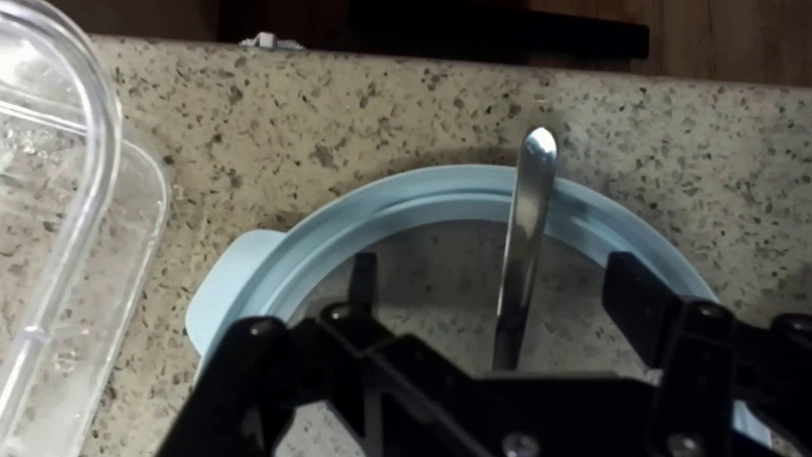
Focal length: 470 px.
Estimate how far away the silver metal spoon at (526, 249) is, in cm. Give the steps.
True size ≈ 1.1 cm
Edge pixels: (505, 246), (538, 251)
Size in the image = √((538 - 505)² + (251 - 246)²) = 33 px
Depth = focal length × true size / size in the image = 470 × 1.1 / 33 = 15.7 cm
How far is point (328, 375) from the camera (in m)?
0.116
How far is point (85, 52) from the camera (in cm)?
11.8
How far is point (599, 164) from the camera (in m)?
0.177
